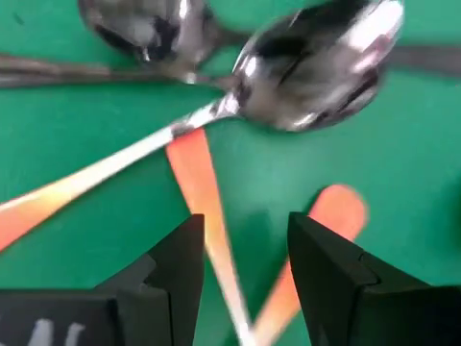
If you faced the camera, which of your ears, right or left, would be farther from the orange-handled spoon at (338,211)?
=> Right
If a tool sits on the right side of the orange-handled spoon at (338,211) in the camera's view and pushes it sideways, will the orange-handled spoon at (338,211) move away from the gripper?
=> No
